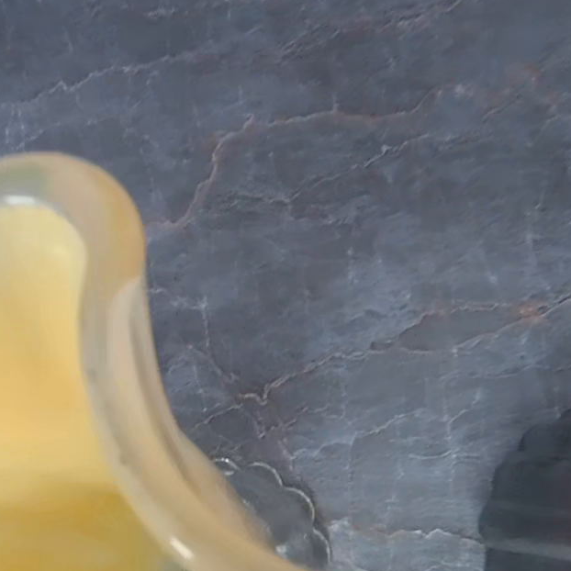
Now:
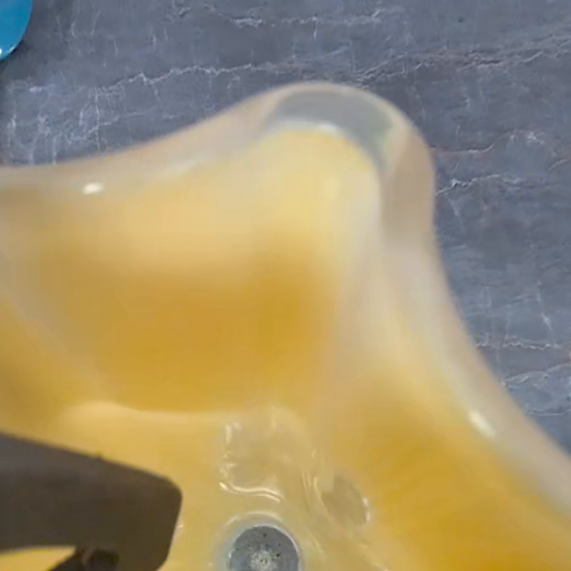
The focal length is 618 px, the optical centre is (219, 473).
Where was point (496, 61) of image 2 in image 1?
[415, 16]
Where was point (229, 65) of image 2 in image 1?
[146, 60]
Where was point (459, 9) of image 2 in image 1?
out of view
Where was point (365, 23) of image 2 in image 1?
out of view
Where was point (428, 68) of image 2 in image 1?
[346, 33]
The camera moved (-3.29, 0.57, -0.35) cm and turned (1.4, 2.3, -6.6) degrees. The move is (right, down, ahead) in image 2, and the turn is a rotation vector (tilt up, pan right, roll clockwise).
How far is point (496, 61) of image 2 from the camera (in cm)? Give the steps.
In image 1: (415, 16)
Lens distortion: small, but non-square pixels can throw off triangulation
Depth by eye ≈ 30.0 cm
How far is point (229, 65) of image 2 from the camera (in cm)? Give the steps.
In image 1: (146, 60)
Lens distortion: small, but non-square pixels can throw off triangulation
Depth by eye ≈ 32.4 cm
